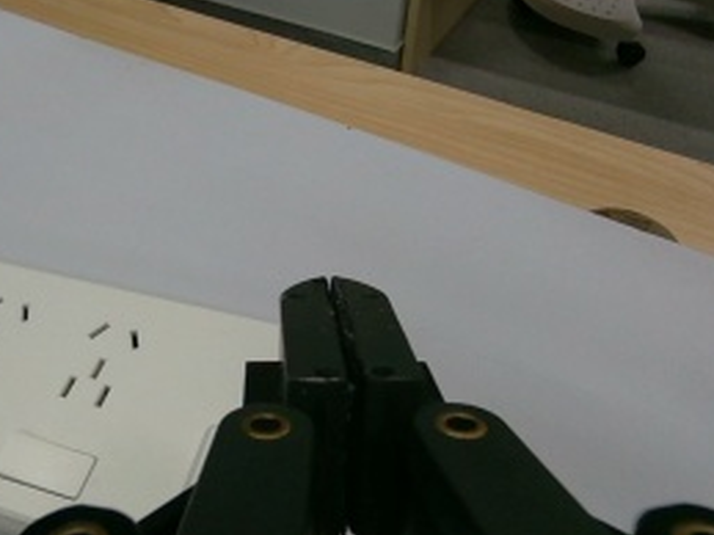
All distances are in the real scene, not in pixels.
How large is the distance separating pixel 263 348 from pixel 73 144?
0.594ft

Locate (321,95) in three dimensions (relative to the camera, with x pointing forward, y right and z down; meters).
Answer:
(0.375, -0.023, -0.106)

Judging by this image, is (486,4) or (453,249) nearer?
(453,249)

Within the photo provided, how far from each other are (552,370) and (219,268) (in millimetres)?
138

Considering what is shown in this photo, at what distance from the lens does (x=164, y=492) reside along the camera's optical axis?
162mm

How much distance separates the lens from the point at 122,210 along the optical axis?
10.68 inches

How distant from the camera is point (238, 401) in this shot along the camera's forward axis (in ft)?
0.60

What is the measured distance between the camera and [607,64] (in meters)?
1.59

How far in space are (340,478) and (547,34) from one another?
178.9cm

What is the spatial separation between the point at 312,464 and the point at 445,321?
0.595 feet

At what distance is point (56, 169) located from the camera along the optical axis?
0.29 m

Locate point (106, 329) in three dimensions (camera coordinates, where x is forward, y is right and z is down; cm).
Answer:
(19.7, -8.7, 2.1)

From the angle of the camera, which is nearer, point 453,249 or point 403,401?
point 403,401

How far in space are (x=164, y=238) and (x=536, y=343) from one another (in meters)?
0.16

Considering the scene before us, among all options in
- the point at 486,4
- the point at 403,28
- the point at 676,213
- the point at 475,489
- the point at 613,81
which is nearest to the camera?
the point at 475,489

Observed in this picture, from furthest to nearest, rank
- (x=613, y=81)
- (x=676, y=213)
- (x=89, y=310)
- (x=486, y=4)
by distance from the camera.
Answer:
1. (x=486, y=4)
2. (x=613, y=81)
3. (x=676, y=213)
4. (x=89, y=310)

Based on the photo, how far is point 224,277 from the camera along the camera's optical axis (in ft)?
0.82

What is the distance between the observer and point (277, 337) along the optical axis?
0.20m

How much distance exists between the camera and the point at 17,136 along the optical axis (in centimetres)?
30.2

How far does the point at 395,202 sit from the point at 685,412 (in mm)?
141

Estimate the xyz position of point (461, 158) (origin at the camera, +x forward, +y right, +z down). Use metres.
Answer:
(0.345, 0.056, -0.060)

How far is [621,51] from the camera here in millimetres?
1591

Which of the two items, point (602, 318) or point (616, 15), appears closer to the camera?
point (602, 318)
